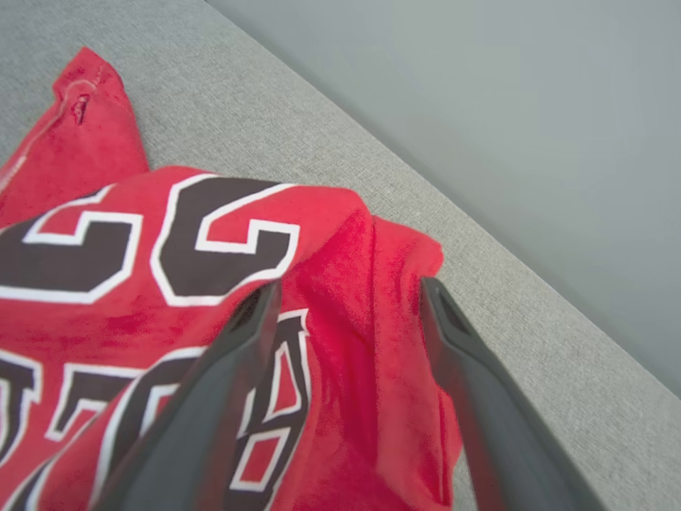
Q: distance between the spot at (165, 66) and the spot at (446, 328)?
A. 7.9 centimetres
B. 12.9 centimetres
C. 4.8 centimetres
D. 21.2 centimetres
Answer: D. 21.2 centimetres
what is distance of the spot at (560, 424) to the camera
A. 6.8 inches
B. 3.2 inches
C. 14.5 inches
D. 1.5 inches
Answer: A. 6.8 inches
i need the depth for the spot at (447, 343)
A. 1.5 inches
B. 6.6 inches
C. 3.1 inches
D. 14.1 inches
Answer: C. 3.1 inches
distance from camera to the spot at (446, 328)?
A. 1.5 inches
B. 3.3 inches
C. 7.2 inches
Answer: B. 3.3 inches
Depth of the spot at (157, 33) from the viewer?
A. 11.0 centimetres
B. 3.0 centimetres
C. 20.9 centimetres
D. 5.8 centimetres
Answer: C. 20.9 centimetres
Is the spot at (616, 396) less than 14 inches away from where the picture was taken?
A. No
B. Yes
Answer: B. Yes
